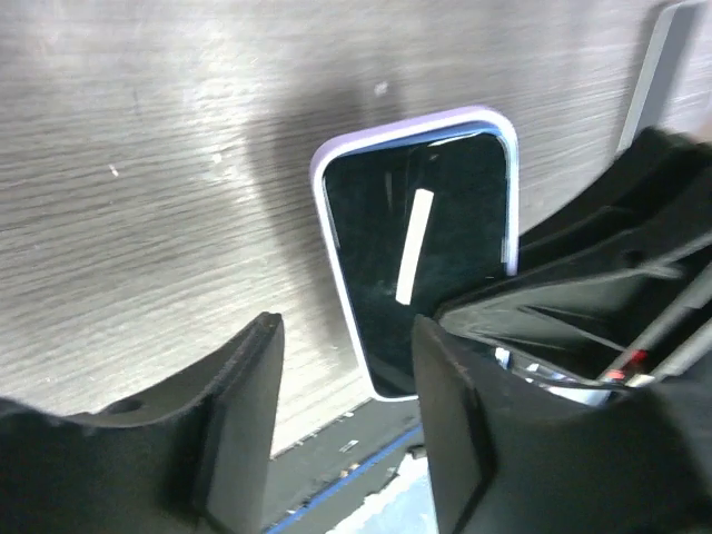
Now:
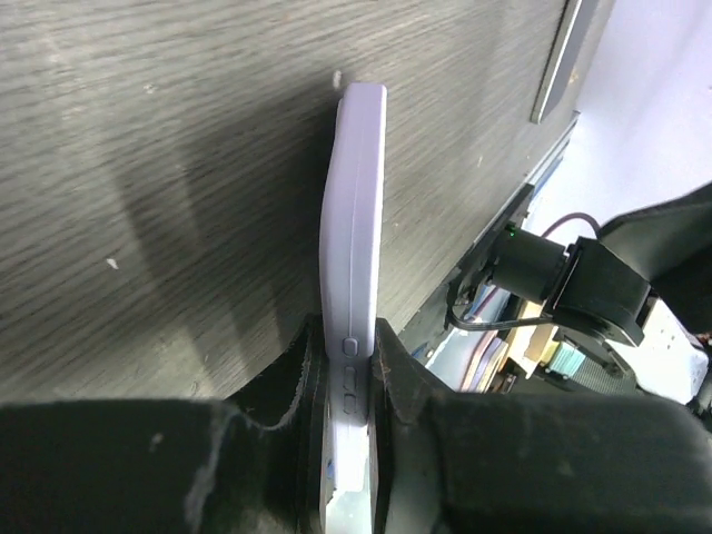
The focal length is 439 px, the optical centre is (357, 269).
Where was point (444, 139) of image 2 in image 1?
hidden
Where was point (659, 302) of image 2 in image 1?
out of view
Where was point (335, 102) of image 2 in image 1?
[379, 105]
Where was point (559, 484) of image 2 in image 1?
on the gripper
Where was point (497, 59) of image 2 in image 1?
[547, 114]
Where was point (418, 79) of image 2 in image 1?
[456, 108]
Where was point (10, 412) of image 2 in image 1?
on the gripper
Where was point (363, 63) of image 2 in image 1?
[402, 83]
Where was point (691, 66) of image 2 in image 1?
out of view
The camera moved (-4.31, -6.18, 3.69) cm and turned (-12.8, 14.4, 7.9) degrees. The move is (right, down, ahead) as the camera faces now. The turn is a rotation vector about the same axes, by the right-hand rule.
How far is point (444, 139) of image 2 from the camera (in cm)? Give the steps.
Match in image 1: hidden, so can't triangulate
Depth ≈ 22.2 cm
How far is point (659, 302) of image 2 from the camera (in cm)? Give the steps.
Match in image 1: out of view, so can't triangulate
Depth ≈ 38.3 cm
